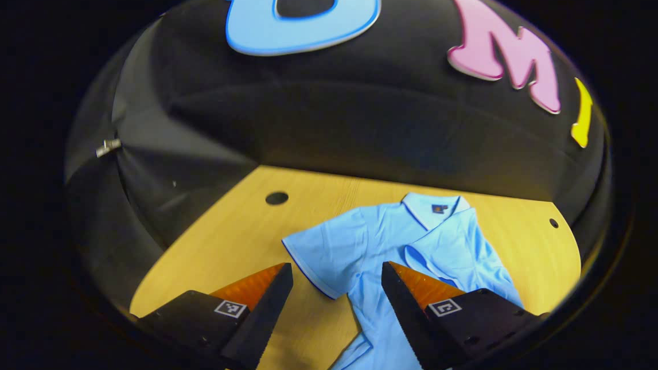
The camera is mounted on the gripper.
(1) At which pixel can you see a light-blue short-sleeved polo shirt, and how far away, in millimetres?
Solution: (406, 248), 269 millimetres
